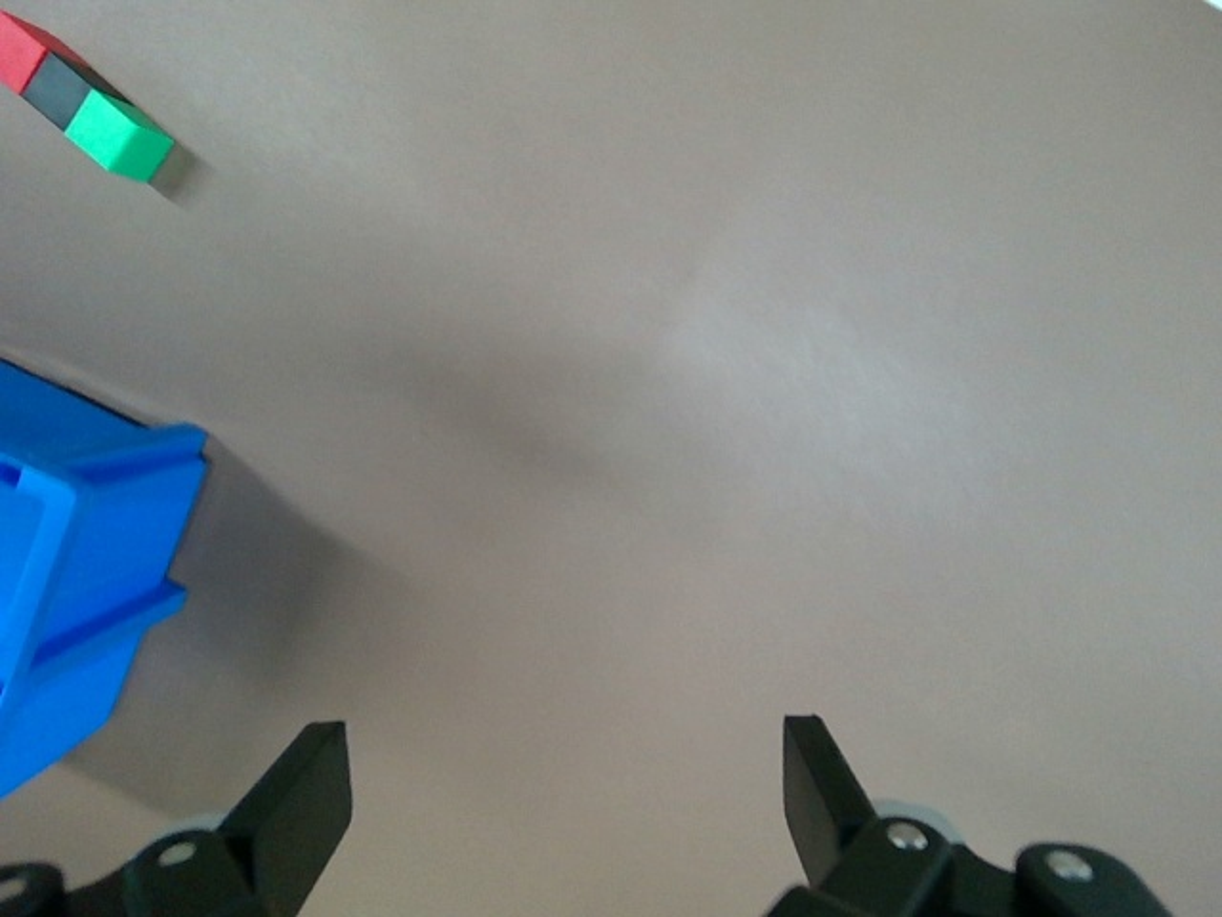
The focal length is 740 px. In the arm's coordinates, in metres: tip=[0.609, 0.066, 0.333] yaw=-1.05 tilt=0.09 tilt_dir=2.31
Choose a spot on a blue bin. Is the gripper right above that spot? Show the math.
Blue bin: at (100, 488)
Going straight down, the gripper lands at: (638, 482)
Gap right in the image ≈ -0.288 m
Gap up in the image ≈ 0.016 m
Image right, in the arm's axes = (cos(yaw), sin(yaw)) = (cos(-1.05), sin(-1.05)) = (0.498, -0.867)
Image up, in the arm's axes = (-sin(yaw), cos(yaw)) = (0.867, 0.498)
Move = gap right × image right + gap up × image up = -0.288 × (0.498, -0.867) + 0.016 × (0.867, 0.498) = (-0.130, 0.258) m
Target = tip + move = (0.609, 0.066) + (-0.130, 0.258) = (0.479, 0.324) m
Length of the move = √((-0.130)² + 0.258²) = 0.289 m
Lined up (within 0.02 m)? 0.289 ≥ 0.02, so no
